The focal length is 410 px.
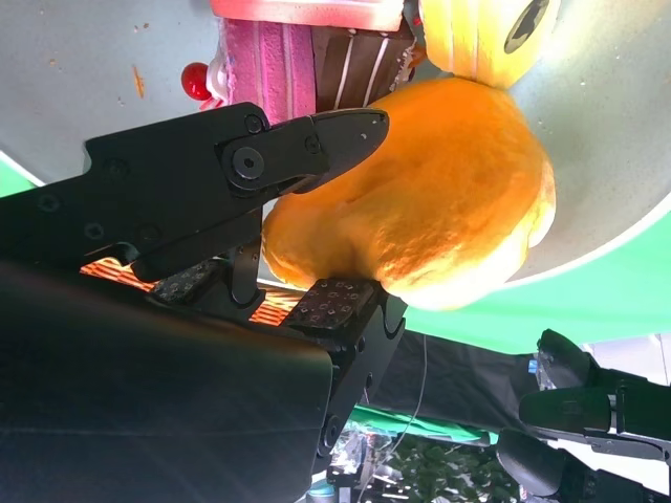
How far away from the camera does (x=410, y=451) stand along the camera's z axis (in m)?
3.688

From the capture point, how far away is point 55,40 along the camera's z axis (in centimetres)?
13.7

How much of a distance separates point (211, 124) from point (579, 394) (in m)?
0.248

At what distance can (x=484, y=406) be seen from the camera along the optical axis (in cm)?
95.1

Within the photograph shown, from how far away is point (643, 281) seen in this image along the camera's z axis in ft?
1.127

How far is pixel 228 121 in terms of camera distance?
8.1cm

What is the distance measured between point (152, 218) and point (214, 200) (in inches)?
0.48

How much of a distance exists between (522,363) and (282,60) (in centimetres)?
104.5

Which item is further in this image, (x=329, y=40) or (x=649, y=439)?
(x=649, y=439)

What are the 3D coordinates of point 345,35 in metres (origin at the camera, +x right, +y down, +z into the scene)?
(0.002, -0.072, 0.136)

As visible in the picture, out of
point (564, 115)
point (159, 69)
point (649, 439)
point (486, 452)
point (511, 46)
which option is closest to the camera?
point (511, 46)

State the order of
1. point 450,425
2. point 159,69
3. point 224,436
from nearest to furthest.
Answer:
point 224,436 → point 159,69 → point 450,425

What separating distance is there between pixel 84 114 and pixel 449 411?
947 millimetres

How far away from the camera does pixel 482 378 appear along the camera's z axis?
971 mm

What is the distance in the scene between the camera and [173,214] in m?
0.075

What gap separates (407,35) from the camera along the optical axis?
0.444ft

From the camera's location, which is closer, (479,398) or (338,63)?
(338,63)

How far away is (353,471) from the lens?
3.145 feet

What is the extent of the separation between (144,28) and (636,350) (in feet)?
8.093

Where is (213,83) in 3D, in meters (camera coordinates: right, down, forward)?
(-0.047, -0.063, 0.152)

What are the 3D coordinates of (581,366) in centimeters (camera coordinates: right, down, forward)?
(14.5, 7.0, 24.3)

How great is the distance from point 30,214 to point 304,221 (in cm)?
6.7

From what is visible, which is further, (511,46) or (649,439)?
(649,439)
